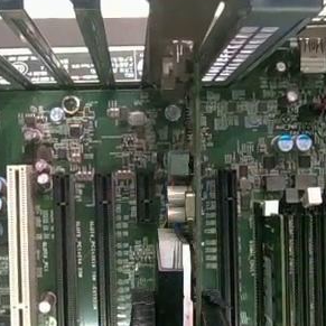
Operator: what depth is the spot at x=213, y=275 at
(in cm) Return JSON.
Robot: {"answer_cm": 22.7}
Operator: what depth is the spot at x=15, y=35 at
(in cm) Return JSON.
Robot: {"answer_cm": 14.2}
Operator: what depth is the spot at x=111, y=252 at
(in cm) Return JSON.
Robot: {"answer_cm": 22.4}
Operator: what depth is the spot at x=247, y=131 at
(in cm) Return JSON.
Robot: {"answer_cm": 23.1}
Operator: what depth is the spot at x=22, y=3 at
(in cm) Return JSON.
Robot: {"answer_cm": 11.9}
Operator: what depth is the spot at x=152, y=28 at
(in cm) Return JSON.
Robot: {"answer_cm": 14.1}
